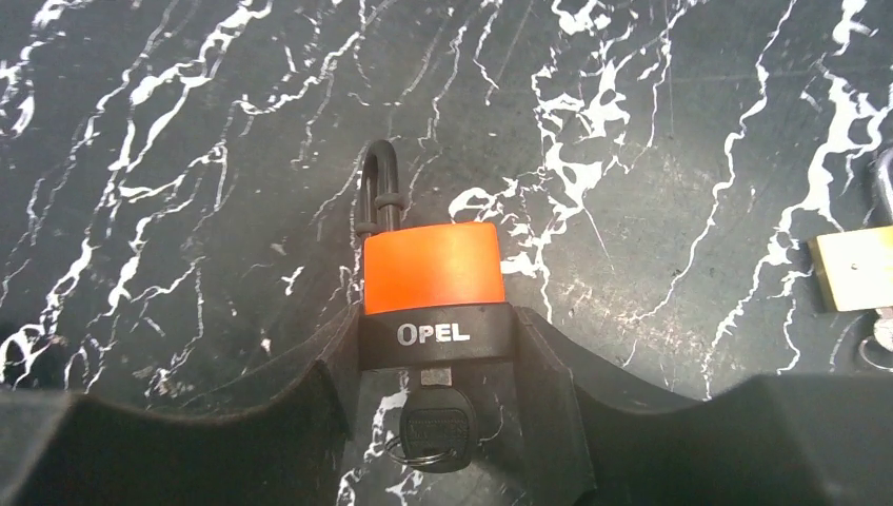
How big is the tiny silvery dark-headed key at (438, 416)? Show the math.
True size ≈ 2.5 cm
Endpoints: (438, 386), (438, 472)
Size in pixels = 472 − 386 = 86 px
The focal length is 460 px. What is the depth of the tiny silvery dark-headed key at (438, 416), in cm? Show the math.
Depth = focal length × true size ÷ size in pixels = 460 × 2.5 ÷ 86 = 13.4 cm
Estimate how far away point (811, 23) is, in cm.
20.8
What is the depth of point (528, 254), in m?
0.213
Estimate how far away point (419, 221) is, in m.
0.226
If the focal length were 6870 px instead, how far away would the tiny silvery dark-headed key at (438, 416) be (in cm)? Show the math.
Depth = focal length × true size ÷ size in pixels = 6870 × 2.5 ÷ 86 = 199.7 cm
